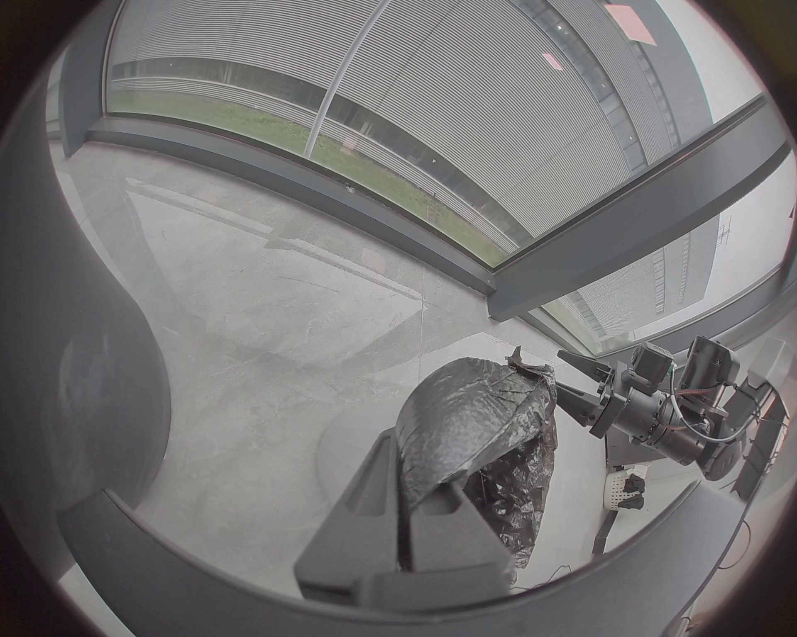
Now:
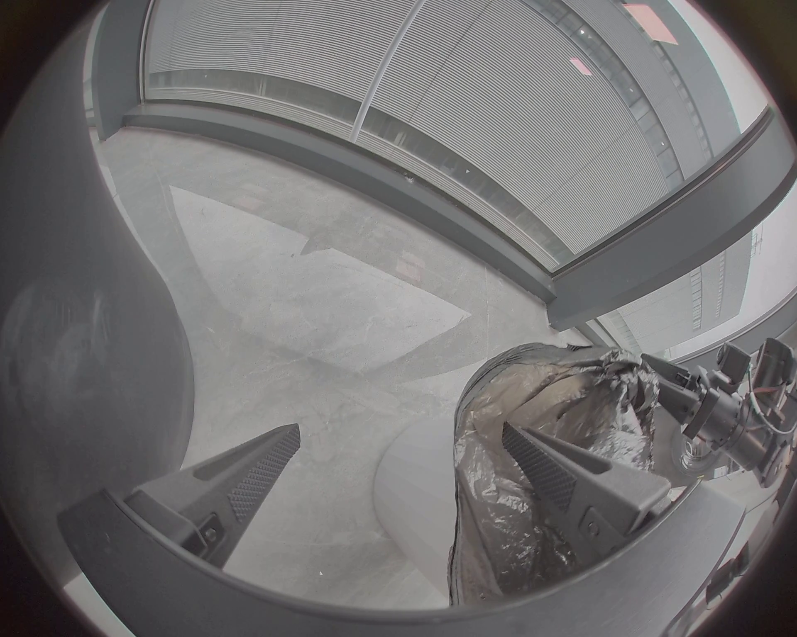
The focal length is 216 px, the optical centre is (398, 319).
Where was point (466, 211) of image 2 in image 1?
[406, 215]
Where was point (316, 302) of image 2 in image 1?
[263, 312]
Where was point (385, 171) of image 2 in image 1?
[327, 182]
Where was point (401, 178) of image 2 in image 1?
[342, 188]
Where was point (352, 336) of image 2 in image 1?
[294, 338]
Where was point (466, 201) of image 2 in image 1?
[406, 206]
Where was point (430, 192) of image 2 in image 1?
[370, 199]
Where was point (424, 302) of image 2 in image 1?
[359, 304]
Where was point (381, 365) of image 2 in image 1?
[320, 361]
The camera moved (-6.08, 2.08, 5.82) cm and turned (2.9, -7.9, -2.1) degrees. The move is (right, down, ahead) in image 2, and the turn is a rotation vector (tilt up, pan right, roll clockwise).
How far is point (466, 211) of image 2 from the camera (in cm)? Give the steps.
Match in image 1: (406, 215)
Lens distortion: too large to triangulate
Depth ≈ 47.5 cm
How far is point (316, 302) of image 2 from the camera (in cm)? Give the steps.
Match in image 1: (263, 312)
Lens distortion: too large to triangulate
Depth ≈ 28.6 cm
